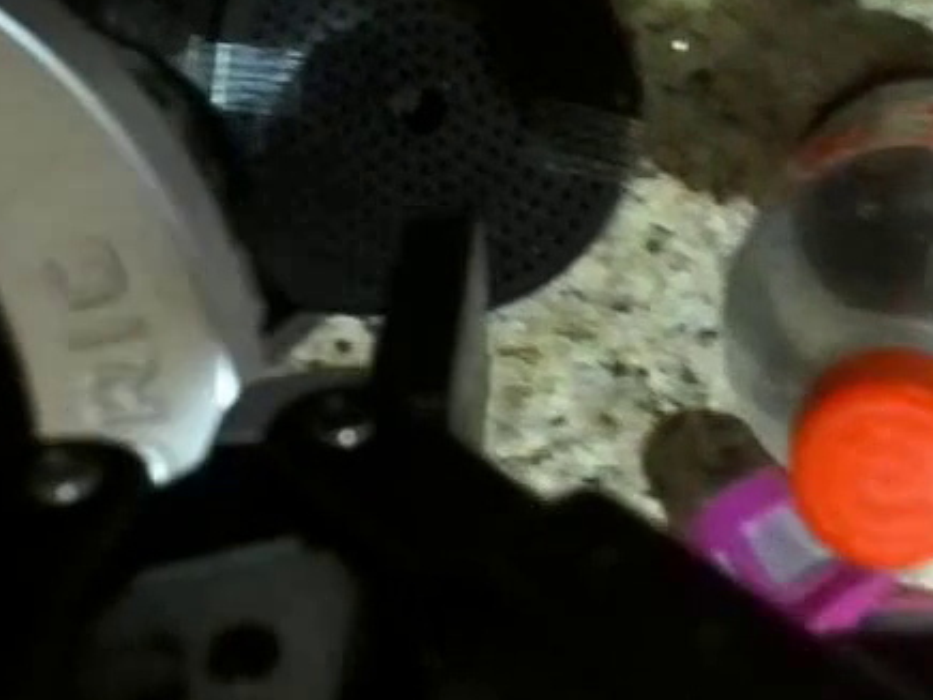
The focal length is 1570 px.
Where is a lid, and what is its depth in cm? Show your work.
Position in the image: (886, 448)
Endpoints: (892, 350), (892, 570)
Apparent span = 570 - 350 = 220 px
True span ≈ 3.2 cm
Depth = focal length * true span / apparent span = 1570 * 3.2 / 220 = 22.8 cm
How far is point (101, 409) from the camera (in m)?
0.185
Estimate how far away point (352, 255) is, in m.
0.455
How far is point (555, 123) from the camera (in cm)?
43.8
